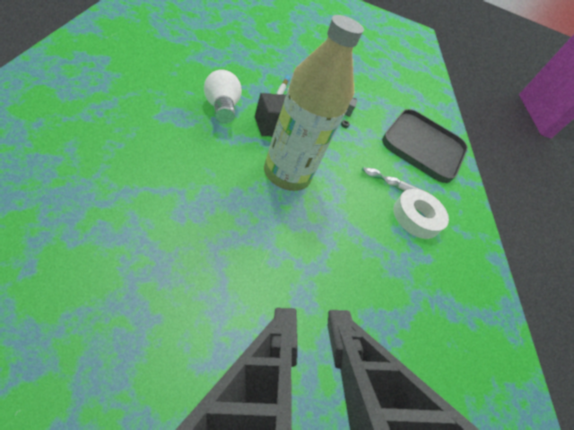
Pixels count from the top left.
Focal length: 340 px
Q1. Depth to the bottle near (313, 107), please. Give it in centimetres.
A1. 33.5 centimeters

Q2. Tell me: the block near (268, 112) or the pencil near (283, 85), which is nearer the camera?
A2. the block

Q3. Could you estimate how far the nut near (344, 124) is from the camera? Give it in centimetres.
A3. 53.9 centimeters

